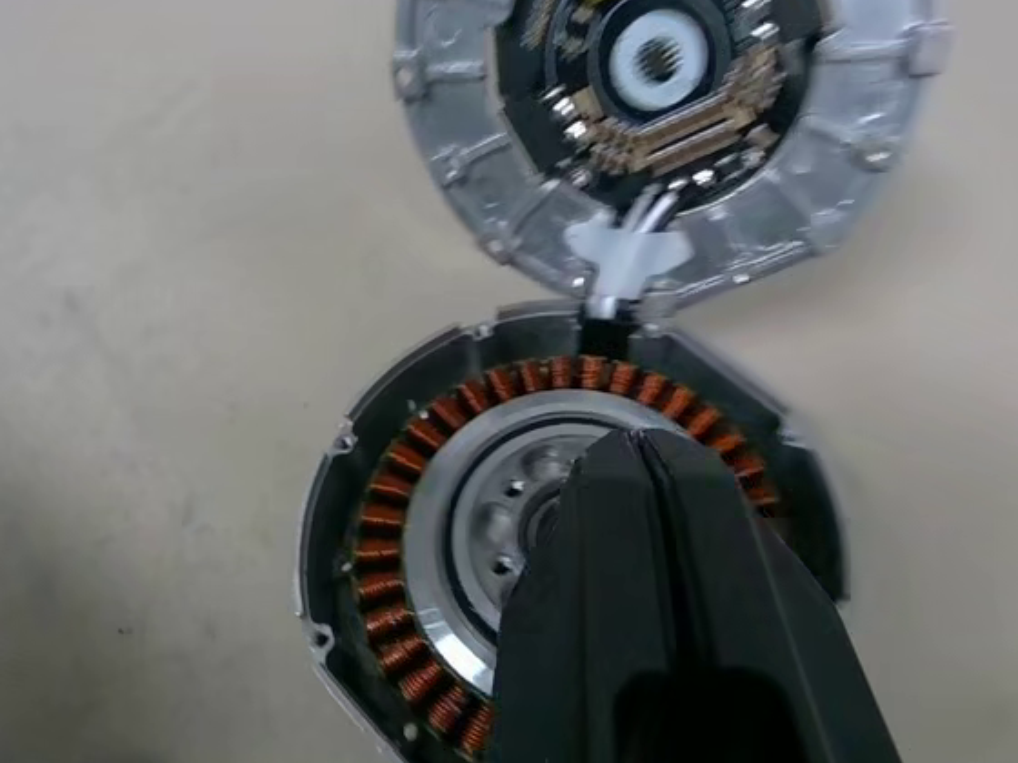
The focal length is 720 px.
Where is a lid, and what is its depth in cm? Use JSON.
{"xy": [655, 118], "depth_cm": 13.3}
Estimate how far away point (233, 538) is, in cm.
14.9
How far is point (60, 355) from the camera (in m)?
0.170
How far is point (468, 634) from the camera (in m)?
0.117
